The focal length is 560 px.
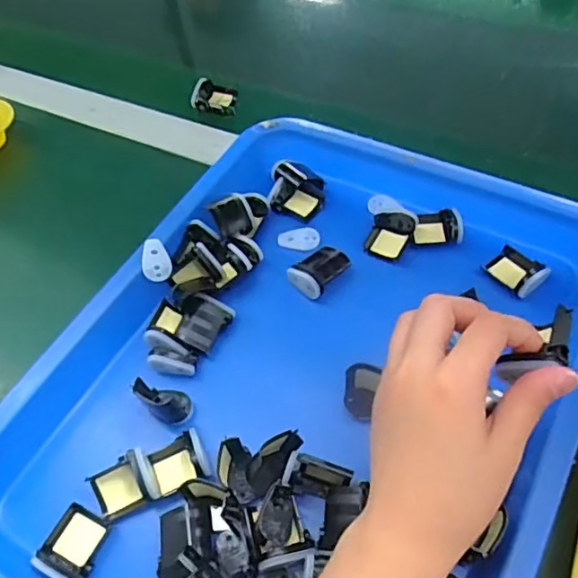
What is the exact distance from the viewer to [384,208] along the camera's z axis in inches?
19.50

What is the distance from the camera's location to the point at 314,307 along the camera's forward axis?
1.482 ft

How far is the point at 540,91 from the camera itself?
607 mm

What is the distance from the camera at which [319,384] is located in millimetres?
413

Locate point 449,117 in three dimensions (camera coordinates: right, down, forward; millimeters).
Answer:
(167, -179, 587)

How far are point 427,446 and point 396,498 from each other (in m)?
0.027

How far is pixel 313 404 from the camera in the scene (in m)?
0.404

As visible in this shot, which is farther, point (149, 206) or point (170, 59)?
point (170, 59)

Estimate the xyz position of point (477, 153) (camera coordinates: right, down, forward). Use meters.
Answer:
(0.188, -0.136, 0.563)

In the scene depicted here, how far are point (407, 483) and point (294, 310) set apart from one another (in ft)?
0.730

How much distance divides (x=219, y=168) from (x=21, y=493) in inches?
11.96

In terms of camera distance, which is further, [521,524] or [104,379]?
[104,379]

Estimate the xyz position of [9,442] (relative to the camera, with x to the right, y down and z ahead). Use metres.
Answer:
(-0.191, 0.105, 0.385)

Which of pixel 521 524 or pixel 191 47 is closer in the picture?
pixel 521 524

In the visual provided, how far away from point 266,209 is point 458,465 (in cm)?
31.3

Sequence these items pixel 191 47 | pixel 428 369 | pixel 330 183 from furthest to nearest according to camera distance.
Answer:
pixel 191 47 → pixel 330 183 → pixel 428 369

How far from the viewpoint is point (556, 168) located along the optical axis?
1.770 feet

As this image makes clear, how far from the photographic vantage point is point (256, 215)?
1.642 feet

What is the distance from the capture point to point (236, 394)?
41.9 cm

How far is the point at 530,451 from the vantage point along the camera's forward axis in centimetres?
34.9

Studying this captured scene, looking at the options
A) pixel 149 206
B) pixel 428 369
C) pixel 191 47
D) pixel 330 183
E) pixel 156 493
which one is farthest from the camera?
pixel 191 47

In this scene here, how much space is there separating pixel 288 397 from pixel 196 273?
5.12 inches

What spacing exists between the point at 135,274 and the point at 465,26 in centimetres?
51.4
